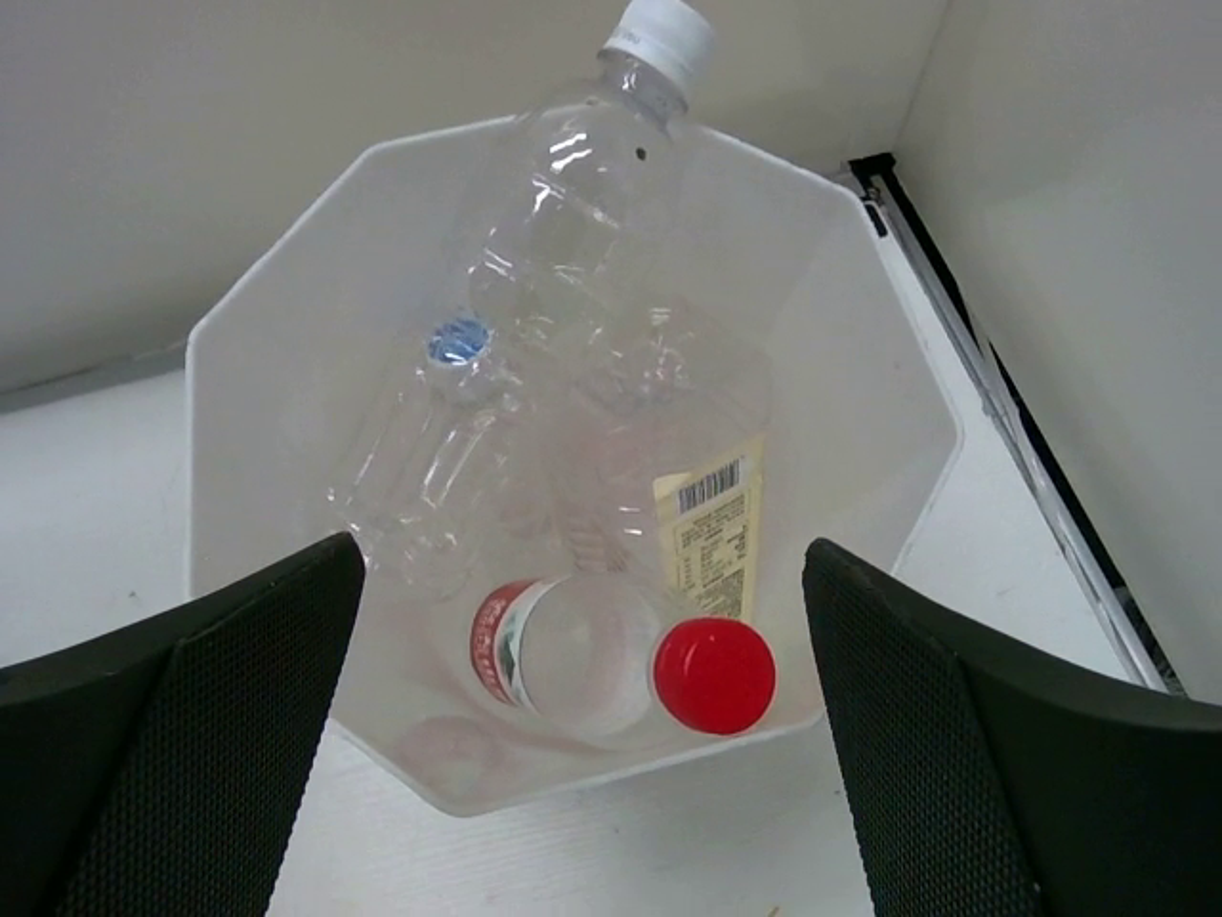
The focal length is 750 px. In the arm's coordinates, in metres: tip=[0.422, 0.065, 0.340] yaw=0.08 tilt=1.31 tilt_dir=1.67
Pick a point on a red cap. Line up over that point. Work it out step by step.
Red cap: pixel (715, 669)
Where the gripper would land: (633, 722)
Gap right in the image ≈ 0.030 m
Gap up in the image ≈ -0.012 m, ignoring height (the point only appears above the landing spot because of the viewpoint)
Image right, in the arm's axes = (cos(yaw), sin(yaw)) = (cos(0.08), sin(0.08)) = (0.997, 0.080)
Image up, in the arm's axes = (-sin(yaw), cos(yaw)) = (-0.080, 0.997)
Move = gap right × image right + gap up × image up = 0.030 × (0.997, 0.080) + (-0.012) × (-0.080, 0.997) = (0.031, -0.010) m
Goal = tip + move = (0.422, 0.065) + (0.031, -0.010) = (0.453, 0.055) m
Length of the move = √(0.031² + (-0.010)²) = 0.033 m
Lined up before the move (within 0.02 m)? 0.033 ≥ 0.02, so no
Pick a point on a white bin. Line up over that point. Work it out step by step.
White bin: pixel (774, 249)
Where the gripper would land: (633, 722)
Gap right in the image ≈ 0.059 m
Gap up in the image ≈ 0.133 m
Image right, in the arm's axes = (cos(yaw), sin(yaw)) = (cos(0.08), sin(0.08)) = (0.997, 0.080)
Image up, in the arm's axes = (-sin(yaw), cos(yaw)) = (-0.080, 0.997)
Move = gap right × image right + gap up × image up = 0.059 × (0.997, 0.080) + 0.133 × (-0.080, 0.997) = (0.048, 0.137) m
Goal = tip + move = (0.422, 0.065) + (0.048, 0.137) = (0.470, 0.202) m
Length of the move = √(0.048² + 0.137²) = 0.145 m
Lined up before the move (within 0.02 m)? 0.145 ≥ 0.02, so no
